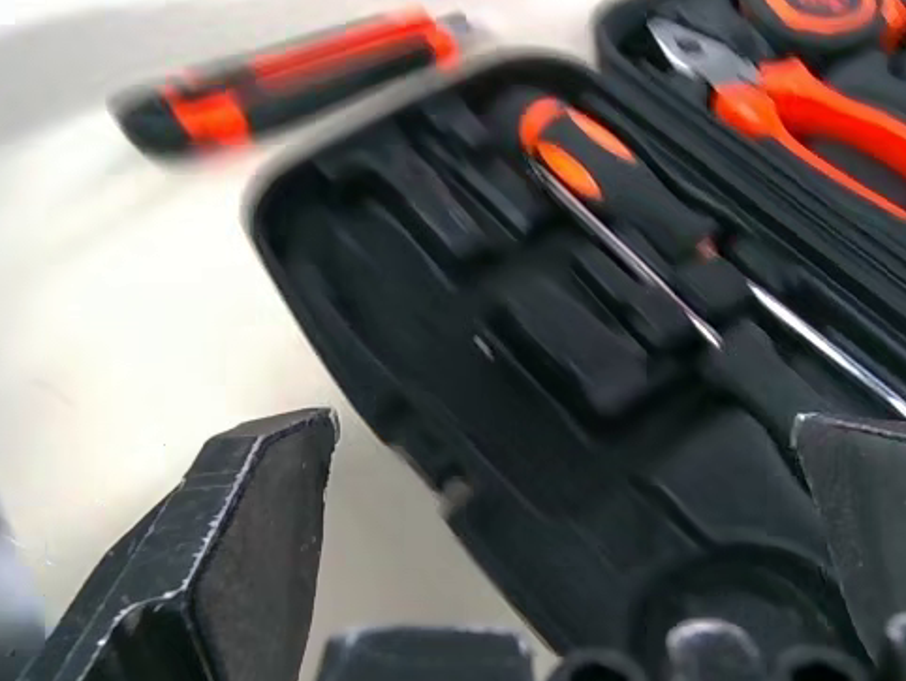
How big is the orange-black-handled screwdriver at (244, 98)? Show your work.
Real span ≈ 14.4 cm
Edge pixels: (125, 133), (462, 35)
Apparent span = √((462 − 125)² + (133 − 35)²) = 351 px
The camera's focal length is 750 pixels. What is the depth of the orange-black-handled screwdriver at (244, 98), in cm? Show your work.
Distance from the camera = focal length × real span ÷ apparent span = 750 × 14.4 ÷ 351 = 30.8 cm
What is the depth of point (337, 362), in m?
0.21
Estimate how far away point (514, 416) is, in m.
0.22
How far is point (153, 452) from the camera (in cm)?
22.4
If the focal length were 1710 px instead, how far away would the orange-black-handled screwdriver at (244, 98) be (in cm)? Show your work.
Distance from the camera = focal length × real span ÷ apparent span = 1710 × 14.4 ÷ 351 = 70.2 cm
